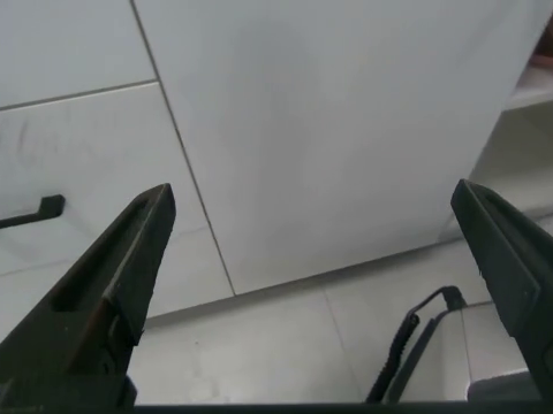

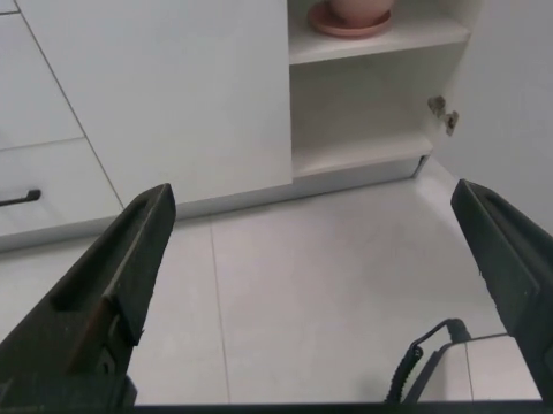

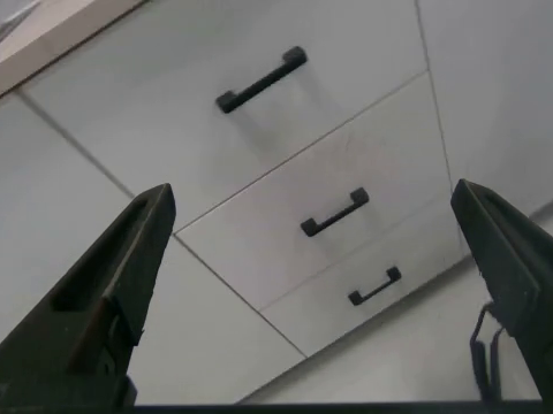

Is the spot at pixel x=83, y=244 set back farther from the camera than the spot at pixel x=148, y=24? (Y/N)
Y

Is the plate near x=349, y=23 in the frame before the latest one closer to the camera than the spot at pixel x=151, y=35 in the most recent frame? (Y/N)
N

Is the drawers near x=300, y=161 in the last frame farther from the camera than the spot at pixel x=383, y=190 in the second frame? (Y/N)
N

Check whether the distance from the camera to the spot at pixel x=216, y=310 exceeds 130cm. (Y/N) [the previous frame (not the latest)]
N

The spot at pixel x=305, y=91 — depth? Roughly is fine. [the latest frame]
41cm

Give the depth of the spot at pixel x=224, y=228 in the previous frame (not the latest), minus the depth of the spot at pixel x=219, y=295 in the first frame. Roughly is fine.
30cm

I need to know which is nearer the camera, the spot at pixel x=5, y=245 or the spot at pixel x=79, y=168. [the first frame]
the spot at pixel x=79, y=168

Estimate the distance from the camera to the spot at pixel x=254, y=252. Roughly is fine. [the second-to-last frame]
88cm

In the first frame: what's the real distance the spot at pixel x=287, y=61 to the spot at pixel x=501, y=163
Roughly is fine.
64cm

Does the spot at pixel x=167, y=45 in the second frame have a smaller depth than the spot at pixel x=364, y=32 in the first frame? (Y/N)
N

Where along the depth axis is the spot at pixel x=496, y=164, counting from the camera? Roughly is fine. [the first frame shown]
77cm

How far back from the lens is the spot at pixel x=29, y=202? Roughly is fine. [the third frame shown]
37cm

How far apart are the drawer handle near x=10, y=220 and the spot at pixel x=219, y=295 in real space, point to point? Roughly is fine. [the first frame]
34cm

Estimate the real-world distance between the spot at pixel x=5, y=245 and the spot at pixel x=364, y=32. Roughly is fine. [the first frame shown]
43cm

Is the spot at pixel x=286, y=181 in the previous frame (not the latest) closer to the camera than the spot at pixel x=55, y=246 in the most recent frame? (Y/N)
N

